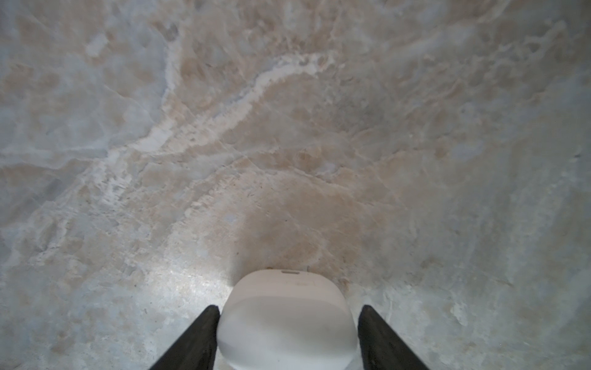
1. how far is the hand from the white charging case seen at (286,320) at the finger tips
0.017m
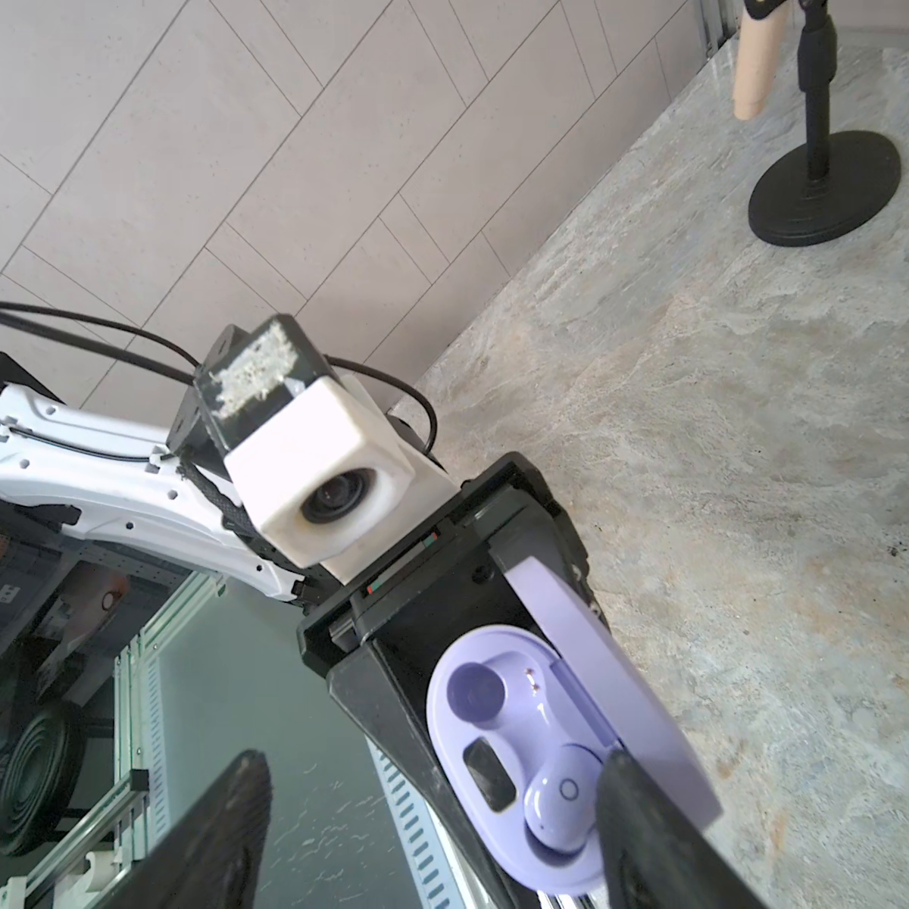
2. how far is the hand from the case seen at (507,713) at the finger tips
0.045m
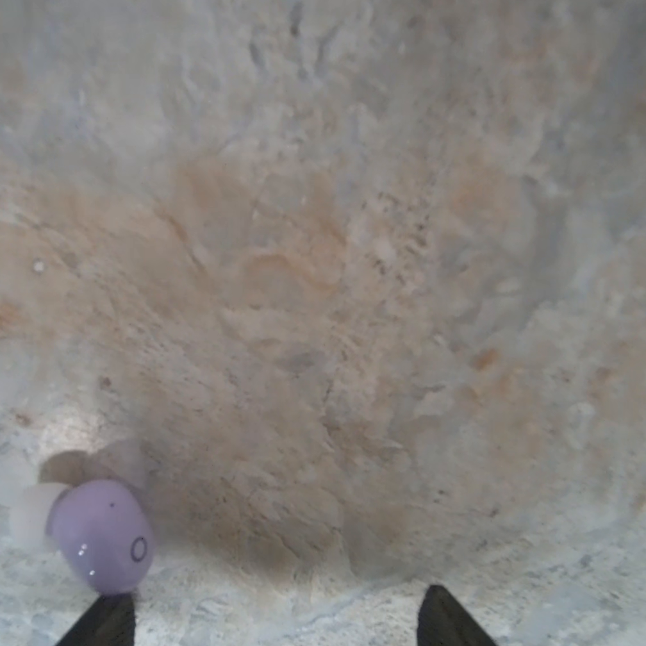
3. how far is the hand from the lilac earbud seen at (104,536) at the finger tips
0.037m
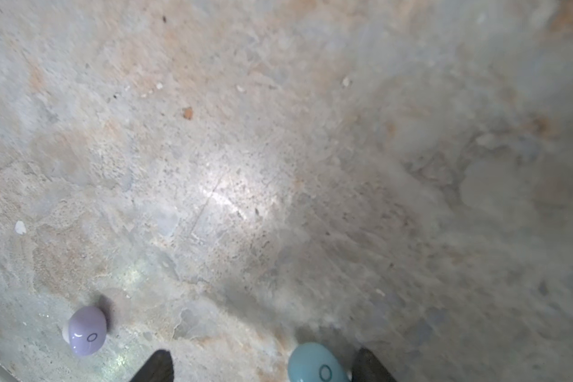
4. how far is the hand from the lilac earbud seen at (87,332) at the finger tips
0.082m
